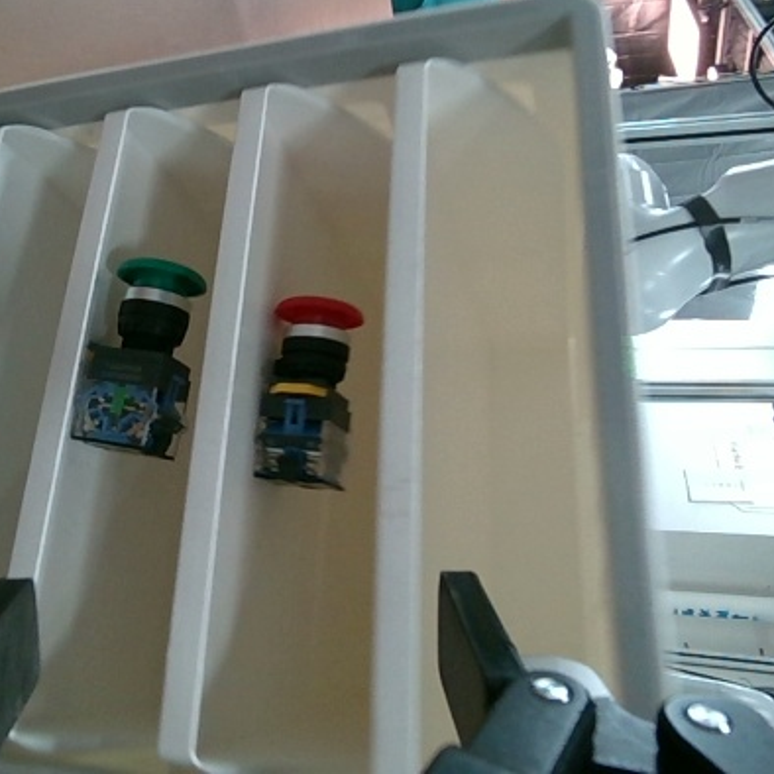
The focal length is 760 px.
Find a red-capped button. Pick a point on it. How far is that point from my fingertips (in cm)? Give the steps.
Where the fingertips would meet: at (241, 598), depth ≈ 16.4 cm
Red-capped button: at (303, 311), depth ≈ 31.0 cm
Ahead = object depth − fingertip depth = 31.0 − 16.4 = 14.6 cm
Right of the fingertips ≈ 1.6 cm
Down from the fingertips ≈ -6.2 cm
Straight-line distance = √(ahead² + right² + down²) = √(14.6² + 1.6² + (-6.2)²) = 15.9 cm
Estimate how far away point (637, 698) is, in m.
0.188
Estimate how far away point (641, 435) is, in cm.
20.8
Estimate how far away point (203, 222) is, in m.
0.383
